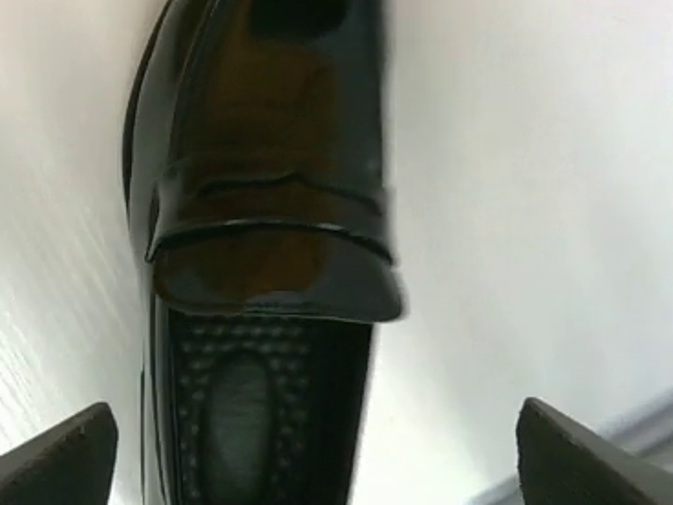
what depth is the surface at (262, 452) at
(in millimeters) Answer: 280
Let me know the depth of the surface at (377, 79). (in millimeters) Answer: 275
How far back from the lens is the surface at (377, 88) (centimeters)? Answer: 27.5
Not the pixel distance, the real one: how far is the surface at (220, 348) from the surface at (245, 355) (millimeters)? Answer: 11
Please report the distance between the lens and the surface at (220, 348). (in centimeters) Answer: 27.3
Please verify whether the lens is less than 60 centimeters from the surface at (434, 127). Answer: Yes.
